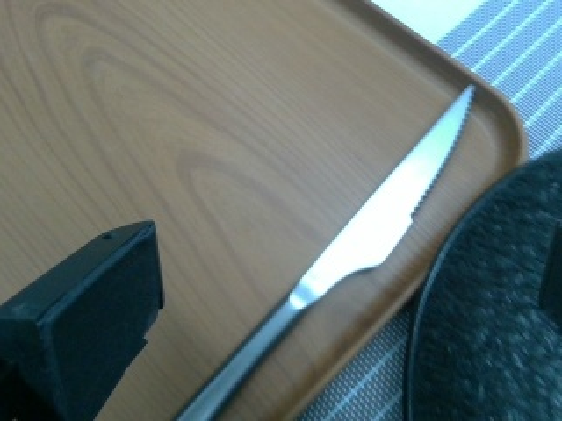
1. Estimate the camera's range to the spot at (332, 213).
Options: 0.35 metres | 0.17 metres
0.17 metres
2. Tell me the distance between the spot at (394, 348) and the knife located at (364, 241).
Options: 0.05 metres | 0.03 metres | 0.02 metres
0.05 metres
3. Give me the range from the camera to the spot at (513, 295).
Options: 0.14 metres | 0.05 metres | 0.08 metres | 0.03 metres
0.14 metres
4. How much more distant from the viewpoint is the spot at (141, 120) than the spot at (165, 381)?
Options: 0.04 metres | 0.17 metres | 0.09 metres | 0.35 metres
0.04 metres
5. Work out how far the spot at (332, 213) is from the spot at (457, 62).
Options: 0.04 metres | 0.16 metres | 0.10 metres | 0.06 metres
0.10 metres
